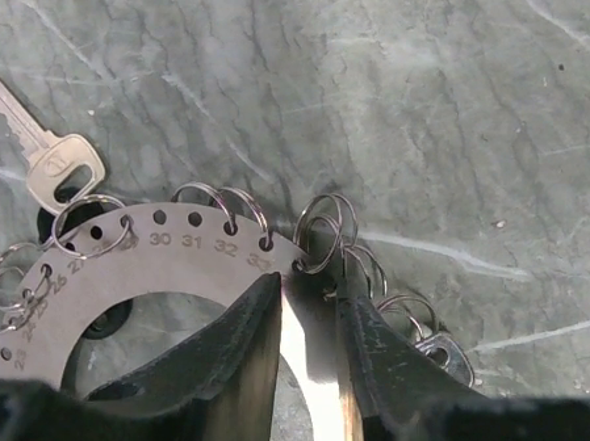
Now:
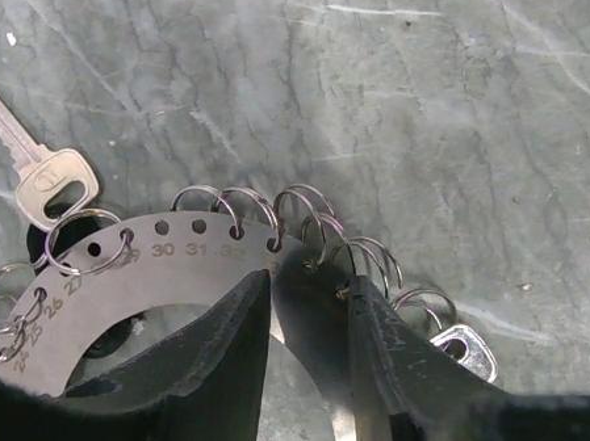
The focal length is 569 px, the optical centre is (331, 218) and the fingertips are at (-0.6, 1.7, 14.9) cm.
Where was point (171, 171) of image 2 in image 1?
[148, 135]
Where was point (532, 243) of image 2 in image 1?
[504, 179]
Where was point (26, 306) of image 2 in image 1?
[34, 281]
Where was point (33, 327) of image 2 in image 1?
[39, 301]
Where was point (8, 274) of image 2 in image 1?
[15, 253]
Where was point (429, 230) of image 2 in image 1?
[400, 174]
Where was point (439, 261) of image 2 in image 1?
[412, 204]
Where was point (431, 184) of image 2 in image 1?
[400, 128]
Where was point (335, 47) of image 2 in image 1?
out of view
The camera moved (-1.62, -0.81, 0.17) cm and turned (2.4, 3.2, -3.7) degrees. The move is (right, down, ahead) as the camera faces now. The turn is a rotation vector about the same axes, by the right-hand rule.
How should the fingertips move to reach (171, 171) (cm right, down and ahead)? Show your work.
In image 1: (148, 135)
Lens distortion: small
Corrected for the turn = (148, 135) rotated by (-2.4, -3.2, 3.7) degrees = (119, 145)
Shift in x = 119 - 171 = -52 px
Pixels from centre = 119 - 331 = -212 px
Depth = (focal length * move right - pixels from centre * move ahead) / shift = (569 * (-1.62) - (-212) * 0.17) / (-52) = (-921.78 - (-36.04)) / (-52) = -885.74 / (-52) = 17.0 cm
Right of the camera = (x - centre x) * depth / focal length = (171 - 331) * 17.0 / 569 = -4.8 cm
Down from the camera = (y - centre y) * depth / focal length = (171 - 218) * 17.0 / 569 = -1.4 cm
From the fingertips = (right, down, depth) - fingertips = (-4.8, -1.4, 17.0) - (-0.6, 1.7, 14.9) = (-4.2, -3.1, 2.1) cm
Between the fingers? no
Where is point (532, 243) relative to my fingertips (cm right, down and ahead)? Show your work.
In image 1: (504, 179)
Lens distortion: small
Corrected for the turn = (504, 179) rotated by (-2.4, -3.2, 3.7) degrees = (471, 213)
Shift in x = 471 - 532 = -61 px
Pixels from centre = 471 - 331 = 140 px
Depth = (focal length * move right - pixels from centre * move ahead) / shift = (569 * (-1.62) - 140 * 0.17) / (-61) = (-921.78 - 23.8) / (-61) = -945.58 / (-61) = 15.5 cm
Right of the camera = (x - centre x) * depth / focal length = (532 - 331) * 15.5 / 569 = 5.5 cm
Down from the camera = (y - centre y) * depth / focal length = (243 - 218) * 15.5 / 569 = 0.7 cm
From the fingertips = (right, down, depth) - fingertips = (5.5, 0.7, 15.5) - (-0.6, 1.7, 14.9) = (6.1, -1.0, 0.6) cm
Between the fingers? no
